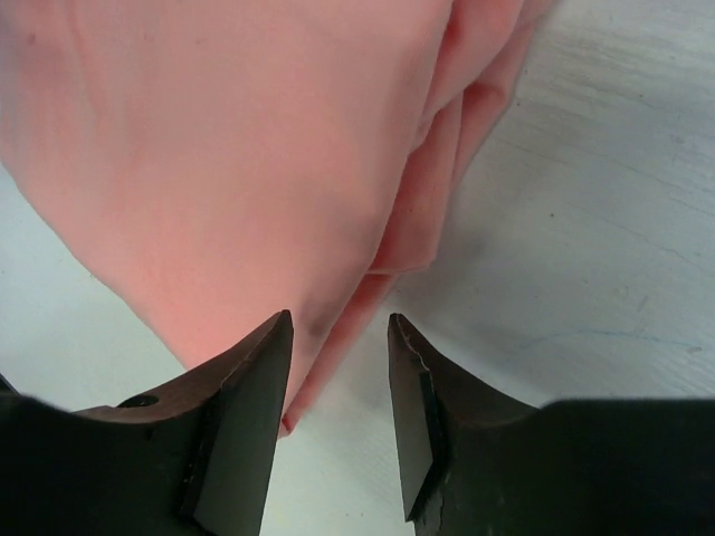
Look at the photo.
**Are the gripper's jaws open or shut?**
Open

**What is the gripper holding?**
The gripper isn't gripping anything, though one finger is over the edge of a salmon-pink cloth.

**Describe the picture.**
A folded salmon-pink cloth, which looks like a garment, lies on a scuffed white surface, with two dark gripper fingers in the foreground.

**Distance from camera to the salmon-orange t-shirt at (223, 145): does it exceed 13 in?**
No

